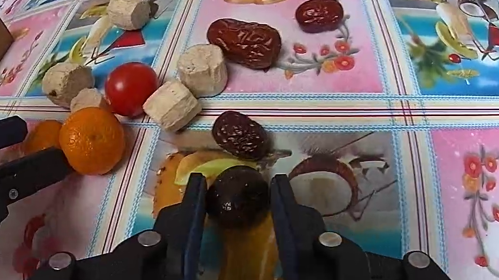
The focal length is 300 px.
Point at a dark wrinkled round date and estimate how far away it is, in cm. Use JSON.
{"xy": [241, 136], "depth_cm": 13.3}
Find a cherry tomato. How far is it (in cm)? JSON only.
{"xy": [131, 83], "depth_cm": 15.2}
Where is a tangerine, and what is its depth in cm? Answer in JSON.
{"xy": [90, 134], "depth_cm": 13.3}
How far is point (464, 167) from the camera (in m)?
0.112
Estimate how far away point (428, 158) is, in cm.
12.1
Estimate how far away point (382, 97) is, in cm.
14.7
